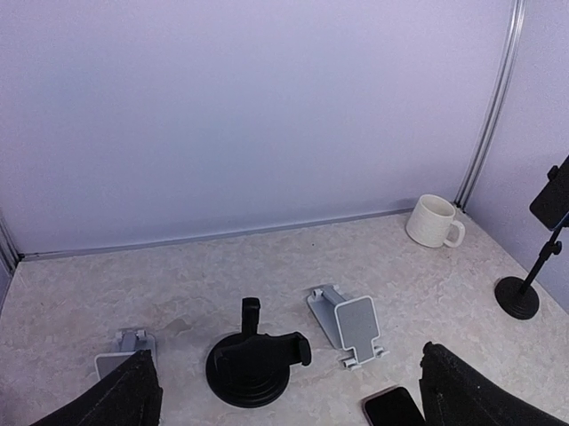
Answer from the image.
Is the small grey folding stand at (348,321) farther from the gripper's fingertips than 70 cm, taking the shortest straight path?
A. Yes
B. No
B
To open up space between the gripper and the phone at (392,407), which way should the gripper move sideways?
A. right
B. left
B
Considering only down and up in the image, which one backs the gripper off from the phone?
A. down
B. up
B
